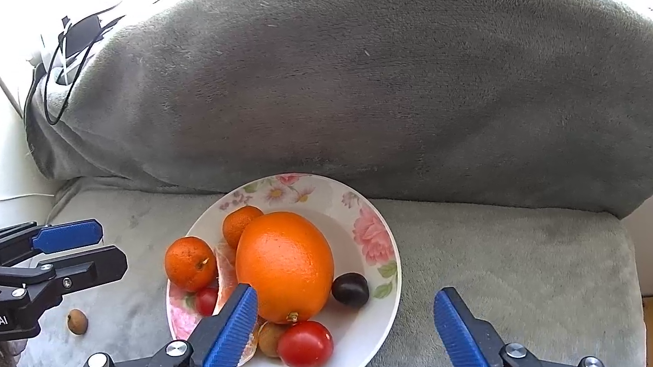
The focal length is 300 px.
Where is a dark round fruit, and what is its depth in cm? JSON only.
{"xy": [350, 289], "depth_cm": 18.0}
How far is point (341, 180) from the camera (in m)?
0.25
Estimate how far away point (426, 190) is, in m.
0.24
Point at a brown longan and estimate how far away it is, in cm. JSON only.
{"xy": [270, 339], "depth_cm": 17.5}
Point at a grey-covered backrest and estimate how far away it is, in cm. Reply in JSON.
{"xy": [389, 78], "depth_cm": 15.5}
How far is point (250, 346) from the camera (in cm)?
17.1
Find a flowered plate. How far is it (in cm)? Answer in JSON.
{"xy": [336, 222], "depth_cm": 22.6}
